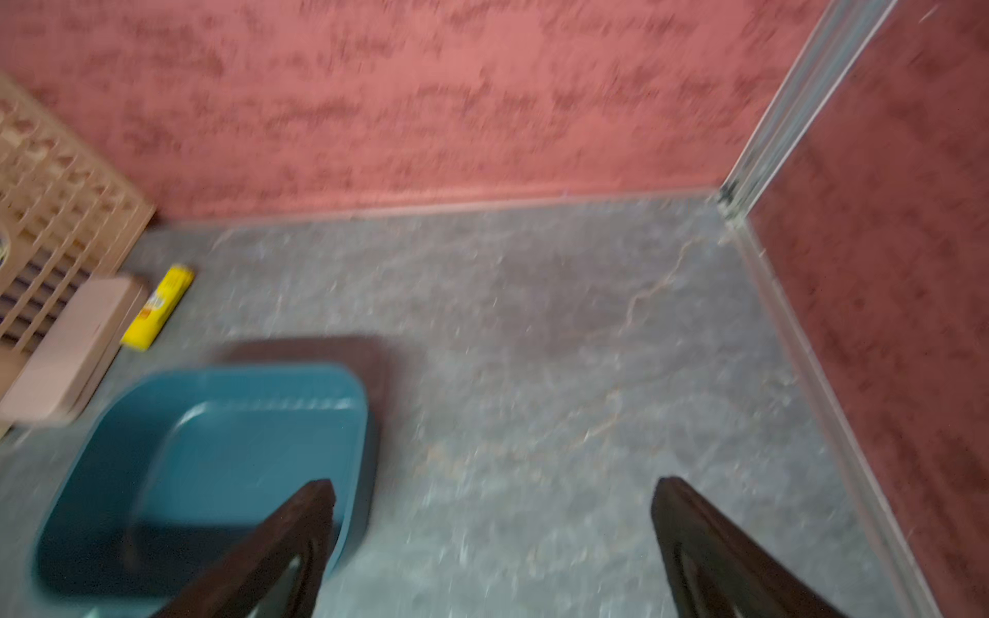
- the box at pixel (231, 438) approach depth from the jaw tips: 19 centimetres
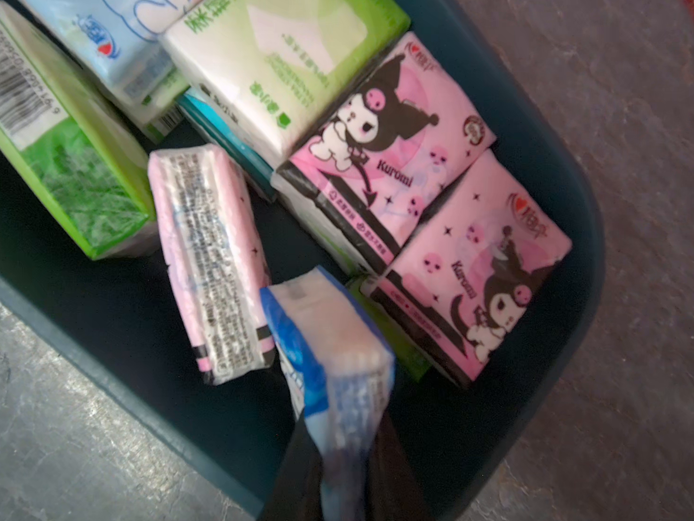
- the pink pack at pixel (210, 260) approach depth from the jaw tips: 3 centimetres
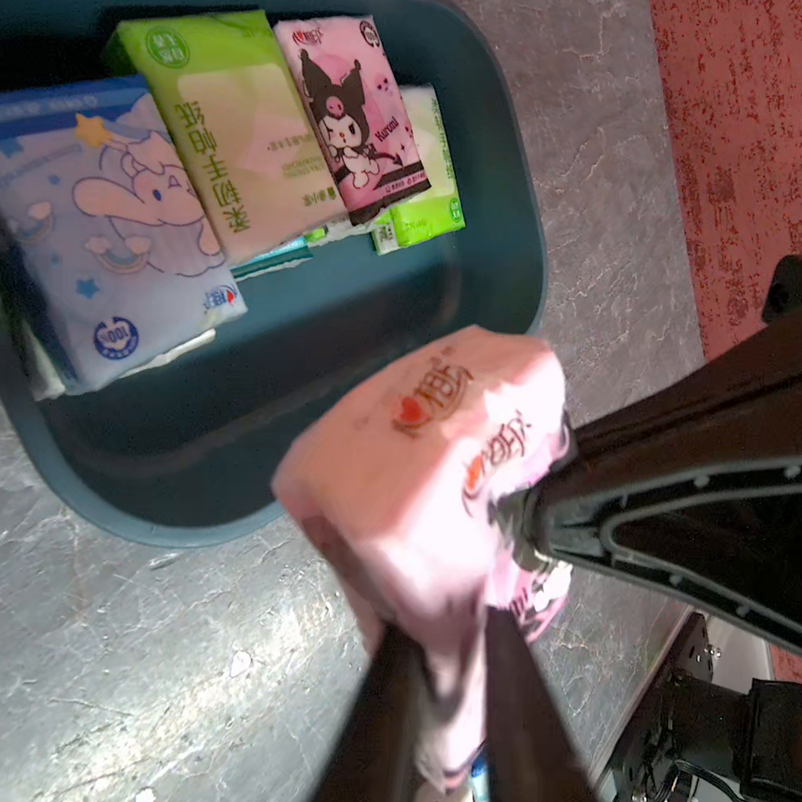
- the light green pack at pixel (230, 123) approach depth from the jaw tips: 13 centimetres
